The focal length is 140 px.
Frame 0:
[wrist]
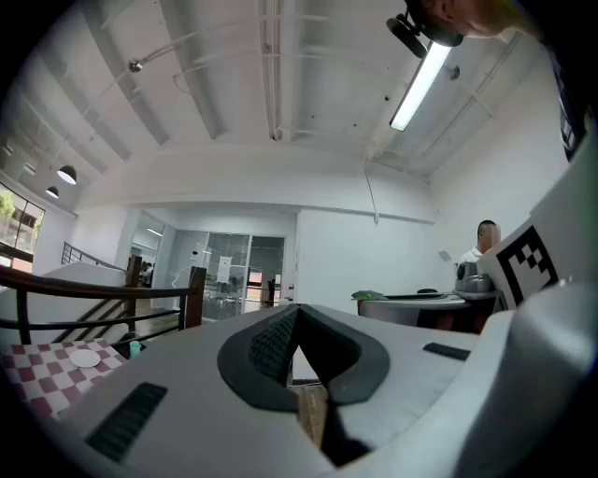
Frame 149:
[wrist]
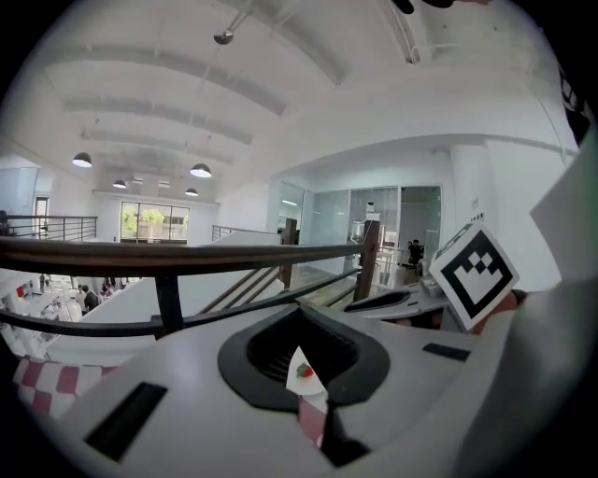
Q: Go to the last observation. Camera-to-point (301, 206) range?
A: about 425 centimetres
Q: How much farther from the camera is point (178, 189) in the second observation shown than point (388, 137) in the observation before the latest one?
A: 325 centimetres
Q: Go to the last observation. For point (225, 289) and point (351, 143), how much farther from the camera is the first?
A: about 30 centimetres
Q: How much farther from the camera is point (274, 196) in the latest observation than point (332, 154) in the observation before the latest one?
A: 132 centimetres
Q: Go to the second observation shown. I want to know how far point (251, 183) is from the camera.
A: about 354 centimetres
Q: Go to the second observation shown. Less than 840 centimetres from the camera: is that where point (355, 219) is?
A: yep
